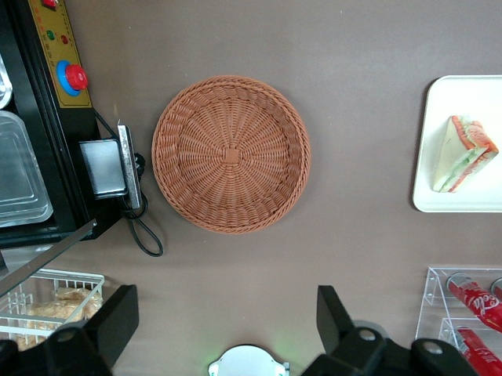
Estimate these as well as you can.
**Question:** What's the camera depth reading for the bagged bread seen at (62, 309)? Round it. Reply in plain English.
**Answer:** About 0.66 metres from the camera.

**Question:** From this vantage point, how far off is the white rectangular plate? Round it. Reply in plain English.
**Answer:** Looks like 0.57 metres.

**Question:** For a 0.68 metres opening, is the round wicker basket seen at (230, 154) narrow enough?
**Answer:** Yes.

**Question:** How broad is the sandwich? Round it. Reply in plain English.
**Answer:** Looks like 0.08 metres.

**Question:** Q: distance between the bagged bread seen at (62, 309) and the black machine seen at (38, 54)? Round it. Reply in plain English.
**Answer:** Close to 0.52 metres.

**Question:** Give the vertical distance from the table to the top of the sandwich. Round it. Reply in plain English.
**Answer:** Its top is 0.11 metres up.

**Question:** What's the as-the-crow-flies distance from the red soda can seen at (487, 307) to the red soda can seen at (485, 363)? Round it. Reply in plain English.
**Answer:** That's roughly 0.11 metres.

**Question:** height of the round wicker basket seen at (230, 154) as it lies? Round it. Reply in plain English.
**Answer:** It stands 0.06 metres high.

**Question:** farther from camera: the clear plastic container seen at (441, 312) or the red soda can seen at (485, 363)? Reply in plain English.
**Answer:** the clear plastic container

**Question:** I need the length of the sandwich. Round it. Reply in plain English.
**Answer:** Around 0.11 metres long.

